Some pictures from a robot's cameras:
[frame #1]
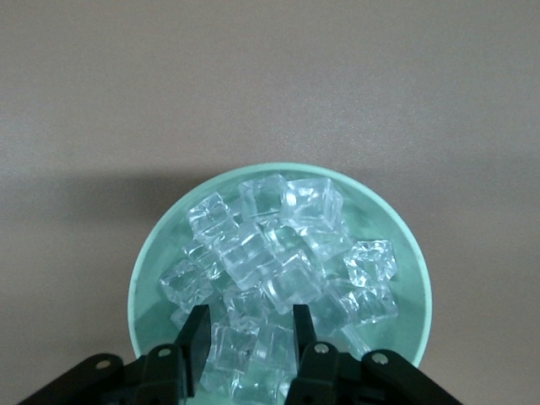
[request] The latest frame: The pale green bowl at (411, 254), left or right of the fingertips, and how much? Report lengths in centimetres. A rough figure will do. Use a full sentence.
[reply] Measured sideways from the fingers, the position of the pale green bowl at (411, 254) is 7 cm to the right.
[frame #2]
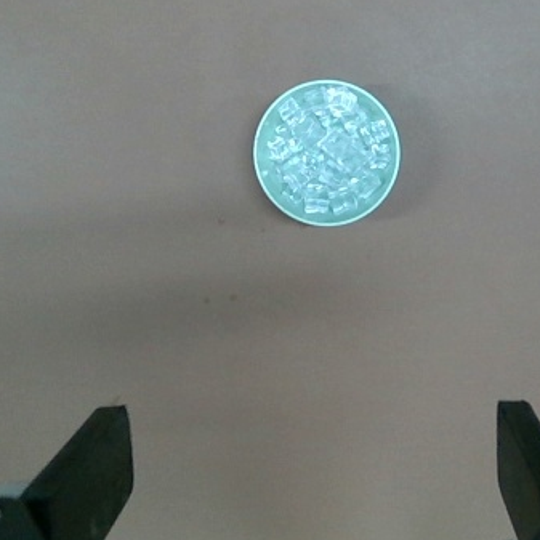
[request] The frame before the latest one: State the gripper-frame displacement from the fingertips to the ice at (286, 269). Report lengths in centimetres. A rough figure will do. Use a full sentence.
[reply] To bring the fingertips to the ice at (286, 269), the gripper must move 2 cm to the right, 2 cm up and 2 cm forward.
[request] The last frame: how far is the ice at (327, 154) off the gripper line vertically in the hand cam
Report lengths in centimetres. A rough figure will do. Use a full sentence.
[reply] Relative to where the jaws point in the wrist view, the ice at (327, 154) is 4 cm up.
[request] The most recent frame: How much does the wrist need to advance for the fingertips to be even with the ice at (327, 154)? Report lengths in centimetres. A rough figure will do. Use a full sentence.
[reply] Projected onto the approach axis, the distance from the fingertips to the ice at (327, 154) comes to 43 cm.
